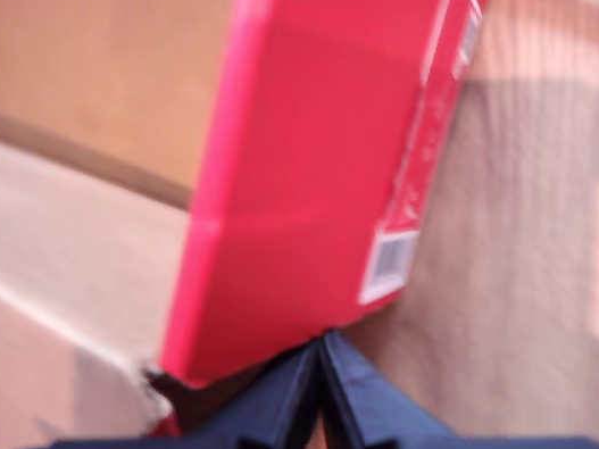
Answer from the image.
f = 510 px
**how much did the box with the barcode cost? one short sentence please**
i can't tell the price from this photo.

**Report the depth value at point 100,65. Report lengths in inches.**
9.8 in.

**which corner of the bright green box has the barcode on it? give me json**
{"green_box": null, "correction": "the box with the barcode is red, not green", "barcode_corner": "lower right"}

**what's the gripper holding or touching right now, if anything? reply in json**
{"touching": "a box with a barcode label, right at the gripper's tips", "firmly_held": "can't tell"}

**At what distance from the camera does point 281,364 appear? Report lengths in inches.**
4.2 in.

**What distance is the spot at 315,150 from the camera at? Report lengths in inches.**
3.9 in.

